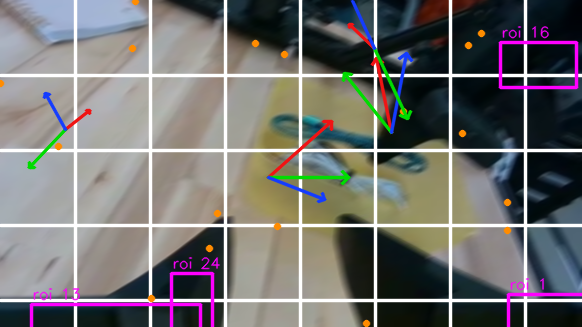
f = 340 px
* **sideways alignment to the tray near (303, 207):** right: 3.0 cm
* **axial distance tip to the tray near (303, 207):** 14.9 cm
